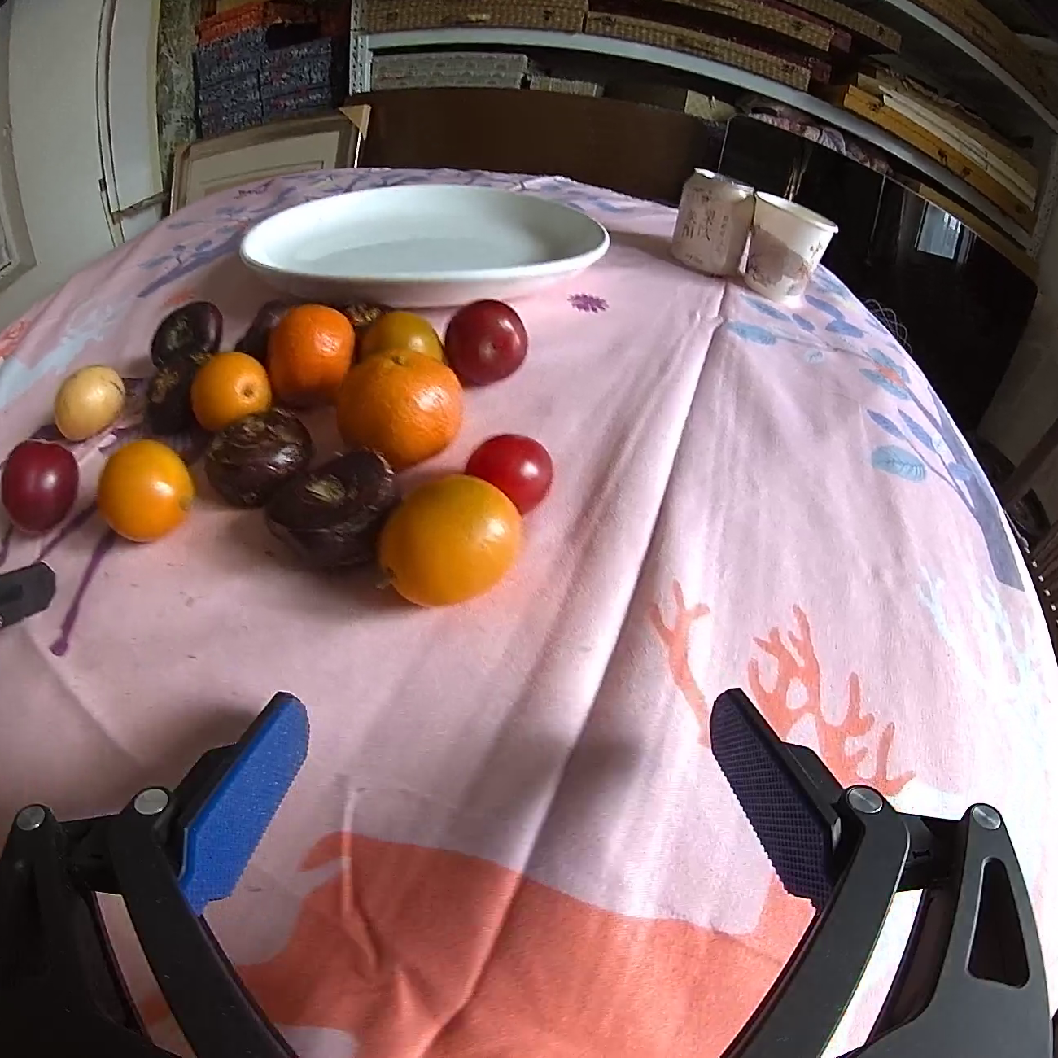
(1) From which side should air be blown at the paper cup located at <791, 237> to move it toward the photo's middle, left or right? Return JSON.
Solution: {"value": "right"}
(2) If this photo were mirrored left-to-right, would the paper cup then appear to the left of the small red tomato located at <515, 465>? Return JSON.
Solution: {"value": "yes"}
